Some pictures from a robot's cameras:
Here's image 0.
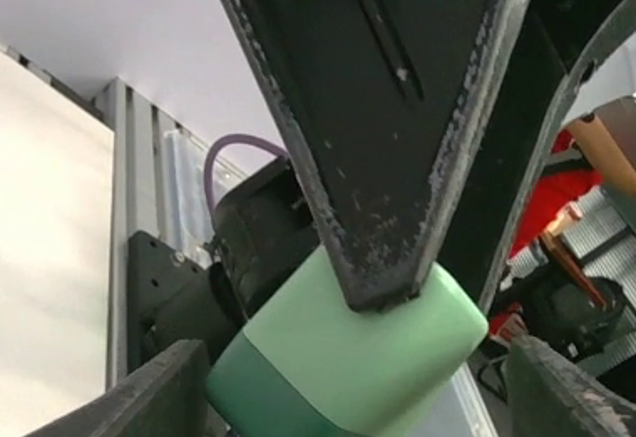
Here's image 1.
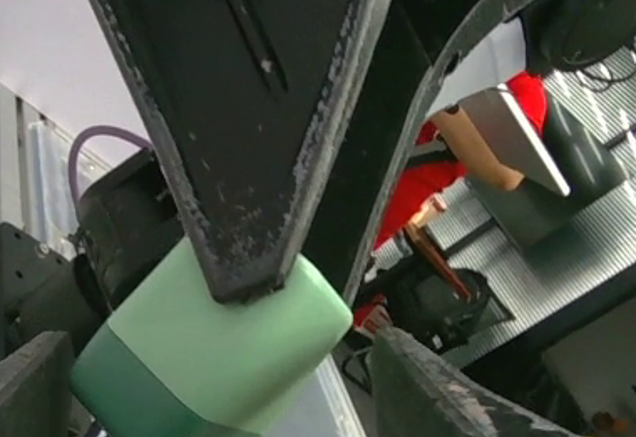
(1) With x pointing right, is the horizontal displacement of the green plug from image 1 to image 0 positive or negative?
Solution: positive
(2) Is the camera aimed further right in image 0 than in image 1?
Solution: no
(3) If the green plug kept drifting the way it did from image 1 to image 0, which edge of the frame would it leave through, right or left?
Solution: right
